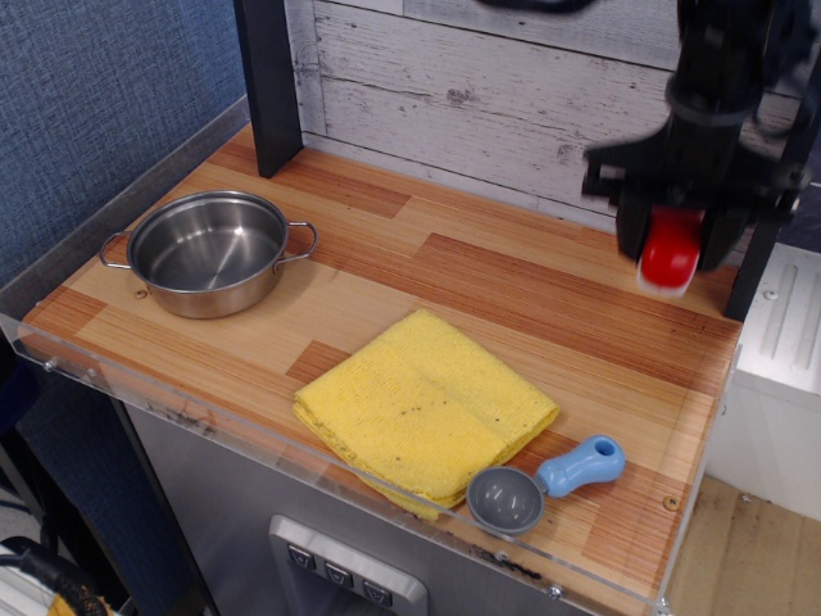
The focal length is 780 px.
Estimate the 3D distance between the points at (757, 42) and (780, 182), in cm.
8.2
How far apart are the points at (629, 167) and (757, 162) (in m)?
0.06
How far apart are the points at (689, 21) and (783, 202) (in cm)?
11.2
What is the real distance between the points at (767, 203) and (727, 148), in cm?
4.9
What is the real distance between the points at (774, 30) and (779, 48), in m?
0.02
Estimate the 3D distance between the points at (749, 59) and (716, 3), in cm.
3.0
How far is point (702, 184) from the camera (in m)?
0.37
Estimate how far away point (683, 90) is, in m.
0.34
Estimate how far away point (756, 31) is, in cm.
30.8
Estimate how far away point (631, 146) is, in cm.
38.8
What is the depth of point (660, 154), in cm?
38.3
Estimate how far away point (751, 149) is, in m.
0.38
